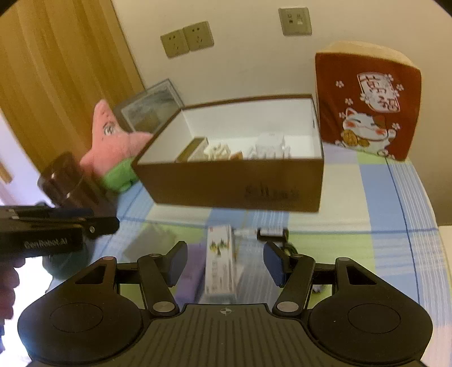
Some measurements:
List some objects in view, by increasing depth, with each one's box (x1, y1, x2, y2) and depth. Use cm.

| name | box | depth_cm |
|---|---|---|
| white rectangular box | [205, 225, 236, 300] | 26.7 |
| brown cardboard box | [132, 95, 324, 212] | 30.3 |
| small brown box | [315, 41, 421, 160] | 31.2 |
| pink starfish plush toy | [80, 99, 153, 192] | 44.8 |
| small brown box | [176, 137, 208, 162] | 45.4 |
| wall socket | [183, 21, 214, 51] | 50.9 |
| wall socket | [160, 29, 189, 58] | 53.8 |
| picture frame | [113, 79, 184, 133] | 61.6 |

